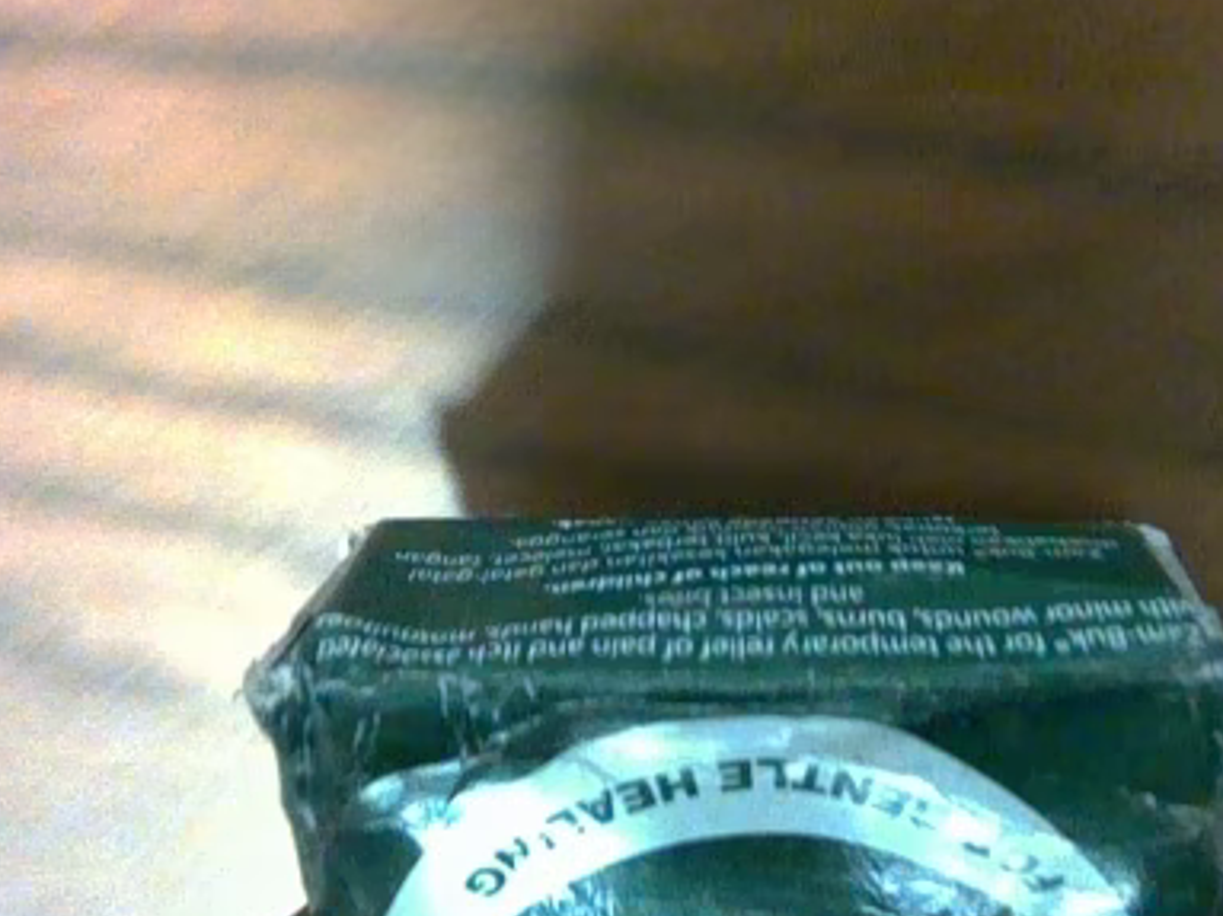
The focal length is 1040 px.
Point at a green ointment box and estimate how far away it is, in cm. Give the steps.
Location: (764, 706)
Edge pixels: (292, 826), (1215, 826)
Size in the image = 1215 - 292 = 923 px
True size ≈ 5.6 cm
Depth = focal length * true size / size in the image = 1040 * 5.6 / 923 = 6.3 cm
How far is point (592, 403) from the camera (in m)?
0.09
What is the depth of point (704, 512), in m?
0.09
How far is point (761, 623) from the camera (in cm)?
6.4
